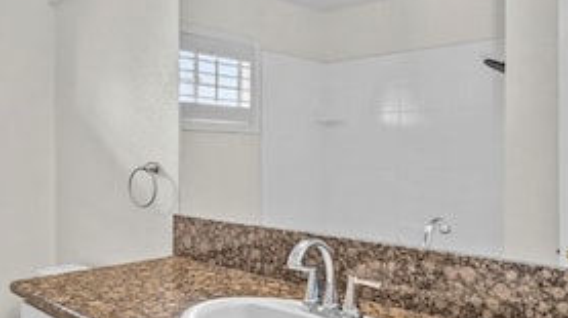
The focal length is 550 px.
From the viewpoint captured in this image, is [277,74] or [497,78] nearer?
[497,78]

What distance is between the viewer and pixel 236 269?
171cm

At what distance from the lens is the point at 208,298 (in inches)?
54.5

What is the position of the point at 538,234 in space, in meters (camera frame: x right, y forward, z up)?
(0.48, 1.22, -0.15)

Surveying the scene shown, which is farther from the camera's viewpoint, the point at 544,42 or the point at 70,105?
the point at 70,105

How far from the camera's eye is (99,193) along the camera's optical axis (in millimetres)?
2231

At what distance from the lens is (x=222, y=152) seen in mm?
1810

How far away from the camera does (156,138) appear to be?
6.49 feet

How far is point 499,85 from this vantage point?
4.16 feet

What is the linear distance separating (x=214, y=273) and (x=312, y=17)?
796 millimetres

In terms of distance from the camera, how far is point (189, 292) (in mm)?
1428

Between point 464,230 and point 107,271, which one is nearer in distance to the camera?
point 464,230

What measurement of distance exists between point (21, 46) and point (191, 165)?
1117 mm

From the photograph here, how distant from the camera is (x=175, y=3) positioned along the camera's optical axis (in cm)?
188

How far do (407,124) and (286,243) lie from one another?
18.4 inches

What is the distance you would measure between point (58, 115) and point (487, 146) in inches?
73.9

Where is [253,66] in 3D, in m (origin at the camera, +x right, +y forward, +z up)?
(-0.11, 1.71, 0.28)

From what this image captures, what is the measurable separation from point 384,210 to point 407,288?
0.63 feet

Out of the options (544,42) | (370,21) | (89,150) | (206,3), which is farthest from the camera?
(89,150)

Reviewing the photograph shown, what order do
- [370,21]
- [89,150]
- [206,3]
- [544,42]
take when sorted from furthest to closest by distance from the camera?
[89,150] > [206,3] > [370,21] > [544,42]

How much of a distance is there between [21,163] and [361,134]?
1626 mm

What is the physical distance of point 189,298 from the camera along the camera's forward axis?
137cm

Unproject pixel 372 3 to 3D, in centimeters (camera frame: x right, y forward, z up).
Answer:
(20, 146, 39)
